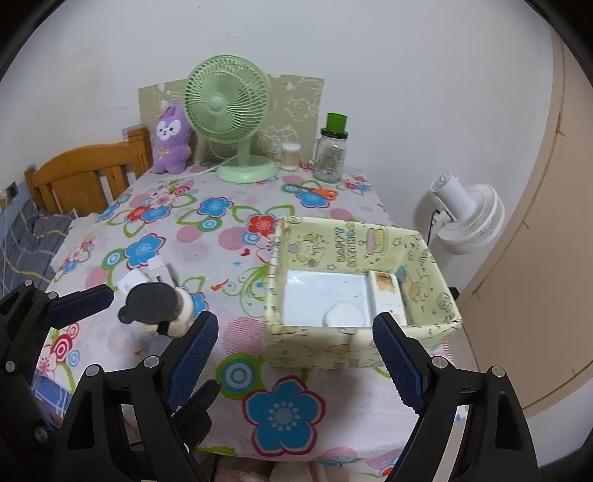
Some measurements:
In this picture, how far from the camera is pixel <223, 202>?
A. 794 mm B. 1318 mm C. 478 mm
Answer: C
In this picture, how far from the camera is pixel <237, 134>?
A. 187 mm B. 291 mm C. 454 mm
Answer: C
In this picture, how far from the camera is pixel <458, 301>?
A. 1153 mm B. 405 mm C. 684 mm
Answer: A
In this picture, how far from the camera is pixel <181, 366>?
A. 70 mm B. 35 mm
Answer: A
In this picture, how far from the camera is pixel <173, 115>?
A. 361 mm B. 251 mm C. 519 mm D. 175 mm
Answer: C
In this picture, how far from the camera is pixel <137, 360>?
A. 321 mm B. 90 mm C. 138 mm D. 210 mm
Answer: D
